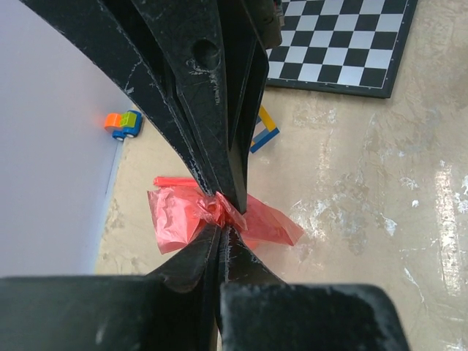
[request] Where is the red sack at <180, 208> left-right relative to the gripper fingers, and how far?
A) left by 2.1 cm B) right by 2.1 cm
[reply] A) left by 2.1 cm
